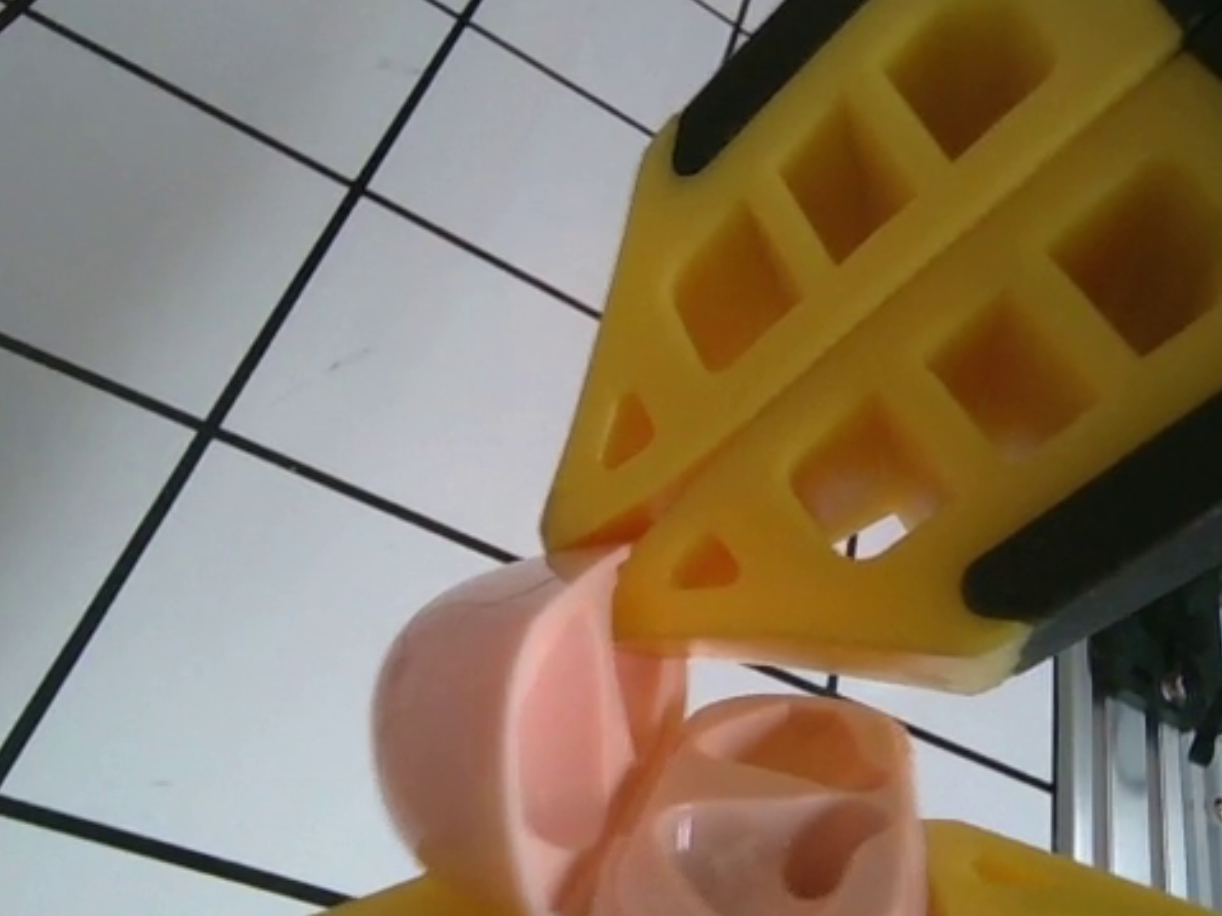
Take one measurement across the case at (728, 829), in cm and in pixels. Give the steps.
True size ~ 3.6 cm
Endpoints: (401, 829), (919, 829)
Size in pixels = 919 - 401 = 518 px
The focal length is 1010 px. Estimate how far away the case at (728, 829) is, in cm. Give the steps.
Distance = focal length * true size / size in pixels = 1010 * 3.6 / 518 = 7.0 cm
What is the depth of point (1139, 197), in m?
0.07
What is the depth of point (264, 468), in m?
0.27
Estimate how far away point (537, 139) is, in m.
0.37
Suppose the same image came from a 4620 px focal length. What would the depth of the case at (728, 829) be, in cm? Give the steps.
Distance = focal length * true size / size in pixels = 4620 * 3.6 / 518 = 32.1 cm
